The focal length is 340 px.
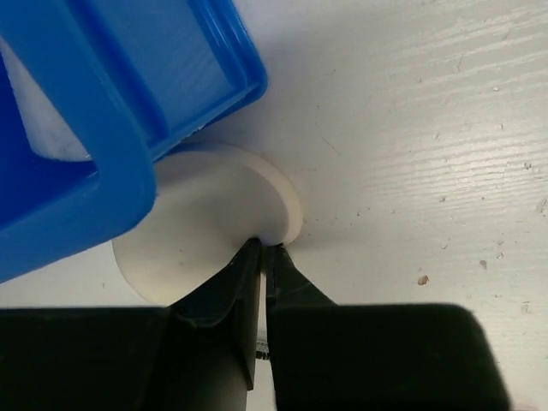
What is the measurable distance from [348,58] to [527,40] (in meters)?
0.05

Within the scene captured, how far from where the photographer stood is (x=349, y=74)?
0.364ft

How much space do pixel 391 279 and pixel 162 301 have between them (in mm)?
109

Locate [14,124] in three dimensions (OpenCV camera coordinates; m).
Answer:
(-0.094, -0.031, 0.119)

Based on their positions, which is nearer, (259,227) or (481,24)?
(481,24)

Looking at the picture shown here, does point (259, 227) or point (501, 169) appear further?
point (259, 227)

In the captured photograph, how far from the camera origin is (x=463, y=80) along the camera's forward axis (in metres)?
0.10

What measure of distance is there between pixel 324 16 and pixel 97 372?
11.0 centimetres

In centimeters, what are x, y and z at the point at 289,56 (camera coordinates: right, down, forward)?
(0.5, -5.2, 11.3)

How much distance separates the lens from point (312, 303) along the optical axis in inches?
3.10

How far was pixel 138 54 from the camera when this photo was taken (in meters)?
0.06

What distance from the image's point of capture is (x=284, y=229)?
13.9 centimetres

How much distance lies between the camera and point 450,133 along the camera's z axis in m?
0.11

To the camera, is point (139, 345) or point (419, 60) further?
point (419, 60)

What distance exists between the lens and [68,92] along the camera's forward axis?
0.149ft

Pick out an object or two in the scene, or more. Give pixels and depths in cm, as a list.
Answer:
- white round puff (205, 213): 14.0 cm

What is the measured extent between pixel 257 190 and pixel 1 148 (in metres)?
0.09

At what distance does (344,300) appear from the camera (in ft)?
0.53
